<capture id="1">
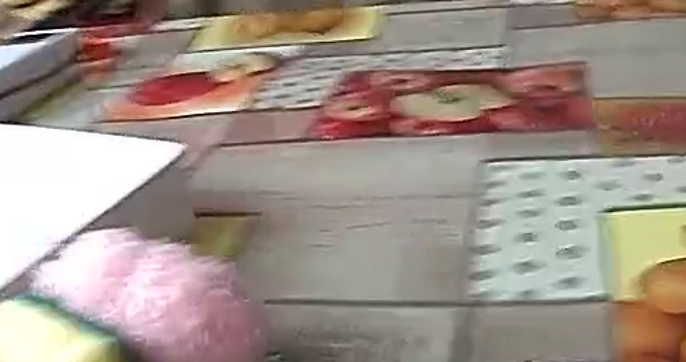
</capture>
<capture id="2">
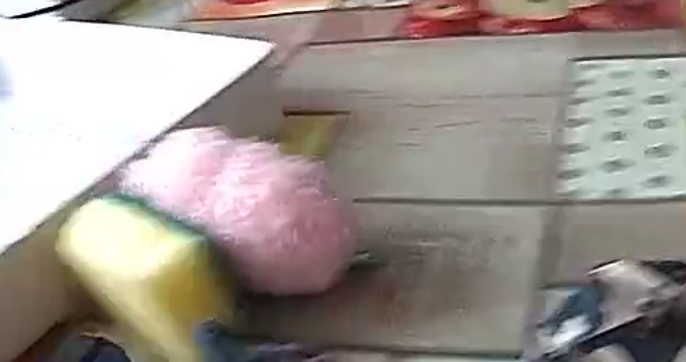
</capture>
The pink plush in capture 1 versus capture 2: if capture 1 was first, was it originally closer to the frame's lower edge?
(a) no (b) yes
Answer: (b)
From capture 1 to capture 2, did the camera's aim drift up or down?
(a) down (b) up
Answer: (a)
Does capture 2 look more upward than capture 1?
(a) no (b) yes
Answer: (a)
